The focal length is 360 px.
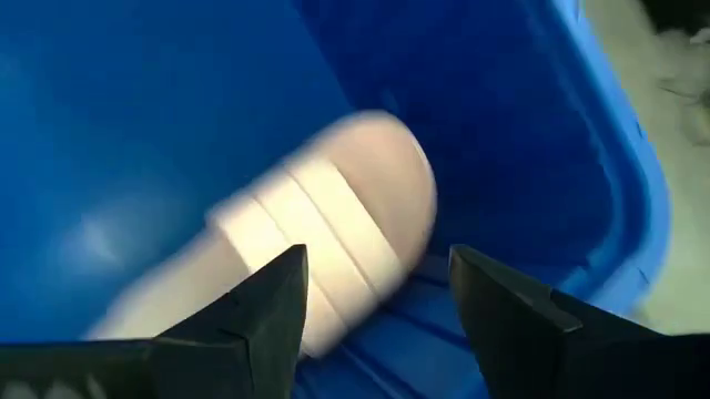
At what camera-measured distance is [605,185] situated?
0.583 feet

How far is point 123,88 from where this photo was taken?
0.906ft

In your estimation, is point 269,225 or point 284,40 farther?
point 284,40

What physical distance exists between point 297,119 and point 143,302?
18.6 cm

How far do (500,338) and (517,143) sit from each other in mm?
160

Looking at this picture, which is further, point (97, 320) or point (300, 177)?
point (97, 320)

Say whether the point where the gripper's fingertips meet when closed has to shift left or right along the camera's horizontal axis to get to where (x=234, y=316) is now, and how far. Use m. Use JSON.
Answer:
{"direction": "left", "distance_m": 0.031}

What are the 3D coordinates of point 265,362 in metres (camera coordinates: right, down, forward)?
(-0.016, 0.030, 0.065)

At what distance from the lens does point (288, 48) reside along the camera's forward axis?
0.324 m

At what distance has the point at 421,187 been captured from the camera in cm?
21.5

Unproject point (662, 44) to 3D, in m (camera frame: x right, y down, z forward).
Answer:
(1.658, -0.815, 1.916)

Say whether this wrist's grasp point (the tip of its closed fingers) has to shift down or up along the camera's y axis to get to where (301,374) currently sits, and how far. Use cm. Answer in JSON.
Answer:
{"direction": "down", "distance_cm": 7.6}

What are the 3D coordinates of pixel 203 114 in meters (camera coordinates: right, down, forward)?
(-0.122, -0.067, 0.294)

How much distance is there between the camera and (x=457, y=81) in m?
0.227

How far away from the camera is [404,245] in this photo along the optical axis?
0.209 metres

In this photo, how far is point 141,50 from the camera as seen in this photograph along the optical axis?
28.3cm

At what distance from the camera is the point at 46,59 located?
0.854 ft

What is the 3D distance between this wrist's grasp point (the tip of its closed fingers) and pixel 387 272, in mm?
96

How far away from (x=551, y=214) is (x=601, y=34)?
2.081 m

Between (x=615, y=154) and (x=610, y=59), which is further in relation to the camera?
(x=610, y=59)

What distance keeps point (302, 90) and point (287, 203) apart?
0.169m

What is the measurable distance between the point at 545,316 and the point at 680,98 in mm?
2576

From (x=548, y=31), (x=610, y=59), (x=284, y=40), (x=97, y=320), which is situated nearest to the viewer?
(x=548, y=31)

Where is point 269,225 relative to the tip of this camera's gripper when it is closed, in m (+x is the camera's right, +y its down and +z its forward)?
(-0.053, -0.004, 0.074)

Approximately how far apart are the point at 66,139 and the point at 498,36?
0.971 feet

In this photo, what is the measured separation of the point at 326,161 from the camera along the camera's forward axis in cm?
19.8

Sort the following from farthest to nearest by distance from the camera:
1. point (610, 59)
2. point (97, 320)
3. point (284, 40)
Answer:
point (610, 59) → point (284, 40) → point (97, 320)
